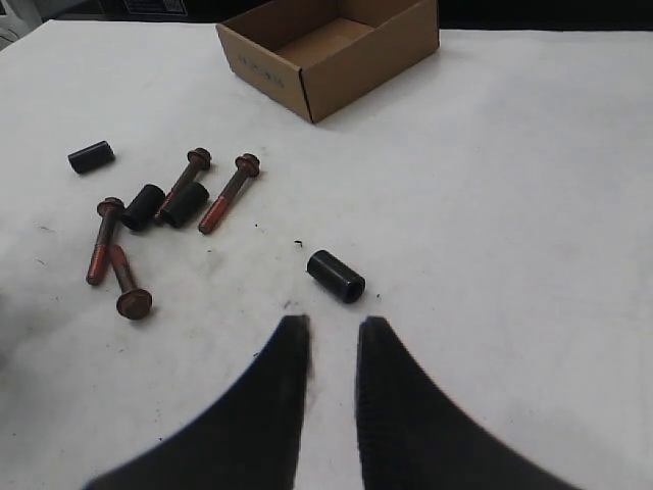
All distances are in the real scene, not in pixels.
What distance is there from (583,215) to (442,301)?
10.3cm

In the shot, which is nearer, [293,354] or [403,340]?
[293,354]

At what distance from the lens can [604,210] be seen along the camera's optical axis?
29.7 cm

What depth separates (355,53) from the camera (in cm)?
41.6

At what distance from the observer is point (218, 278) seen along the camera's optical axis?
12.59 inches

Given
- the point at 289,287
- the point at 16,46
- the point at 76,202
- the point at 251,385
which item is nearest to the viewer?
the point at 251,385

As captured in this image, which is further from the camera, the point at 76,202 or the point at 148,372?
the point at 76,202

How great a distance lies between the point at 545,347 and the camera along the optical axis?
9.62 inches

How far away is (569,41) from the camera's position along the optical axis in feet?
1.43

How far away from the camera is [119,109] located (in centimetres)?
51.4

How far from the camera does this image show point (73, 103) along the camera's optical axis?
54.5 cm

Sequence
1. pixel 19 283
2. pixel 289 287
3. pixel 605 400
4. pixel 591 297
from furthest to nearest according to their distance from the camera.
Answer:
1. pixel 19 283
2. pixel 289 287
3. pixel 591 297
4. pixel 605 400

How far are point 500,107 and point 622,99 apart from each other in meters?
0.08

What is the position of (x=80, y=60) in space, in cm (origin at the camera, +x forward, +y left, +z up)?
(63.2, 31.7, 20.3)

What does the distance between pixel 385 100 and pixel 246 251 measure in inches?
7.42

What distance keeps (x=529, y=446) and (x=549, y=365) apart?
0.04 metres

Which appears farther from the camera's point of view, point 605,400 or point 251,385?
point 605,400

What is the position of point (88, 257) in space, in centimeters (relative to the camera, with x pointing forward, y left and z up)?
(35.8, 17.4, -2.5)

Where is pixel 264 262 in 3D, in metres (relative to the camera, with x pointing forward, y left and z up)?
(0.322, 0.044, -0.026)

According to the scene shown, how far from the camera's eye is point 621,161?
32.2 cm

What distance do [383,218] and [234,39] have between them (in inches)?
9.85

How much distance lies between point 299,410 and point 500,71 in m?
0.39

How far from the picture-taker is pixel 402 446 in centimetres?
7.1
